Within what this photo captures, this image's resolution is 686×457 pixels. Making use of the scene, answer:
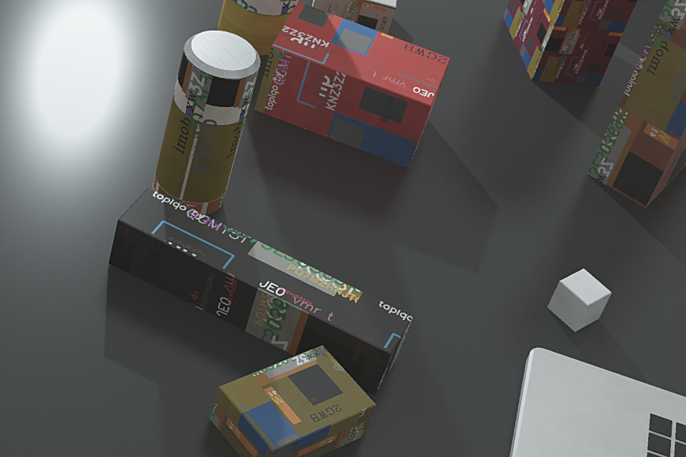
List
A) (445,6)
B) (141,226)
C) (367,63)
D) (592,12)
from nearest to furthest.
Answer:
(141,226) → (367,63) → (592,12) → (445,6)

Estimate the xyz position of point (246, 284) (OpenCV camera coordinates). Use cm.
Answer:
(-6.4, 3.7, 104.0)

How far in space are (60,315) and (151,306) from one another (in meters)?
0.06

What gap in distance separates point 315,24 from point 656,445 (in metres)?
0.43

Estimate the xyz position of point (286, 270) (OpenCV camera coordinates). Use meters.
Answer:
(-0.038, 0.028, 1.058)

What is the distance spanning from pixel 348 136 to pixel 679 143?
26.4 centimetres

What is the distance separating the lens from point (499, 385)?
1.09m

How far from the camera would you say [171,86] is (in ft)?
4.10

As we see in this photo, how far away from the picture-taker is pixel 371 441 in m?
1.02

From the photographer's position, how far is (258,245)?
106.9cm

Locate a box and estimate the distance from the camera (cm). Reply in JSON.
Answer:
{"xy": [351, 83], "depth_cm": 121.4}

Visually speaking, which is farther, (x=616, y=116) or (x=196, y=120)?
(x=616, y=116)

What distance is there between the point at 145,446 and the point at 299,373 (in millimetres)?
109

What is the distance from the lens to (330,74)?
1.21 m

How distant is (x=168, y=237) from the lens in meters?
1.05

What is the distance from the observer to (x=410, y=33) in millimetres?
1397

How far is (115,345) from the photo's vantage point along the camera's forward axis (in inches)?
40.33

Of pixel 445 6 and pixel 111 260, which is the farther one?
pixel 445 6
